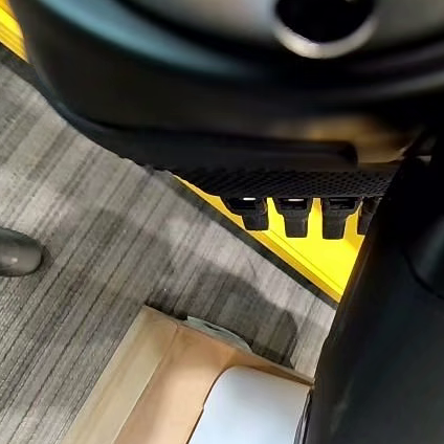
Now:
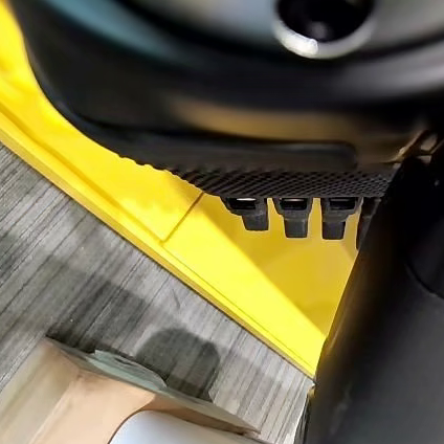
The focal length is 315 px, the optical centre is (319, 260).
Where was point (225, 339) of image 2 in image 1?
[300, 308]
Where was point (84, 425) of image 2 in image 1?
[185, 378]
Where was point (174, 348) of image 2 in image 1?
[255, 315]
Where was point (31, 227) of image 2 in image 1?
[122, 203]
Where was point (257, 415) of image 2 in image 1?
hidden
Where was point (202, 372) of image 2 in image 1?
[282, 339]
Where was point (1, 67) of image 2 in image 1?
hidden
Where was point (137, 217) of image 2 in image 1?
hidden
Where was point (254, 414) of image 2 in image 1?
hidden
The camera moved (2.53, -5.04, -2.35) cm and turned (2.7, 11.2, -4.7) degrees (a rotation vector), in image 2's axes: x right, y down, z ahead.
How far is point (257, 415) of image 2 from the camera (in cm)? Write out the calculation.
Same point in image 1: hidden, so can't triangulate
Depth by eye ≈ 89.5 cm
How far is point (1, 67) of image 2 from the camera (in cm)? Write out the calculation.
Same point in image 1: hidden, so can't triangulate
Depth by eye ≈ 30.0 cm
